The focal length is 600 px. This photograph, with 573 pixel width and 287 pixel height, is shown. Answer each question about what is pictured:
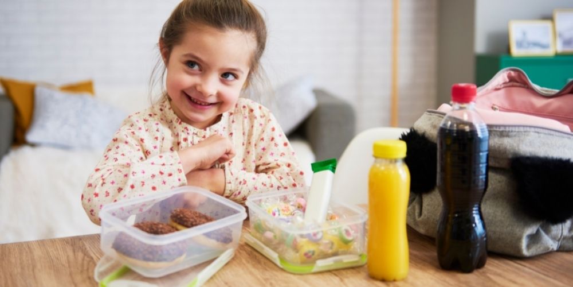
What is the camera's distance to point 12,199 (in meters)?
2.59

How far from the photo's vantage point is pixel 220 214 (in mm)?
1007

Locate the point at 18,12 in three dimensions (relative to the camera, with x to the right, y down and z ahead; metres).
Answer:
(-1.60, -0.78, 3.61)

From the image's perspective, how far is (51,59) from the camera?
147 inches

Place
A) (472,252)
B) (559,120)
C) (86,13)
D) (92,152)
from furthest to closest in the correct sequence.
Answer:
(86,13)
(92,152)
(559,120)
(472,252)

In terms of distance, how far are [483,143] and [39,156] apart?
2592 millimetres

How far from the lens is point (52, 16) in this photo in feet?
12.1

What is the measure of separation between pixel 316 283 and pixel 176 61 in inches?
23.2

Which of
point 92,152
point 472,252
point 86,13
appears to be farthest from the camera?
point 86,13

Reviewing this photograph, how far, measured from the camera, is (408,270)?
96 centimetres

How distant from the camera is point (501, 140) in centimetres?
100

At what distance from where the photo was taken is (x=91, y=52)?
3799mm

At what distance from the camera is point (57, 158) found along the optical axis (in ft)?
9.80

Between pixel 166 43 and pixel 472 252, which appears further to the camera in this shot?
pixel 166 43

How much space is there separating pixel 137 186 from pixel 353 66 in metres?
3.29

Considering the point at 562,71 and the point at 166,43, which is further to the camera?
the point at 562,71

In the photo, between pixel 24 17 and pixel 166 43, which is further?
pixel 24 17

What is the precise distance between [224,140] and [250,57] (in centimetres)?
20

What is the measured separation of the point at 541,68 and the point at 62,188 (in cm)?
279

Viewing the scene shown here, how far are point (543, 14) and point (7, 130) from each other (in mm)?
3345

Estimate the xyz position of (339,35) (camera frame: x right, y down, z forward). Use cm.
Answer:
(37, -75, 420)

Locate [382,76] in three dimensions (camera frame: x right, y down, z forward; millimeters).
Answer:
(686, -477, 4320)

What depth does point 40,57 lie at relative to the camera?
3719 mm
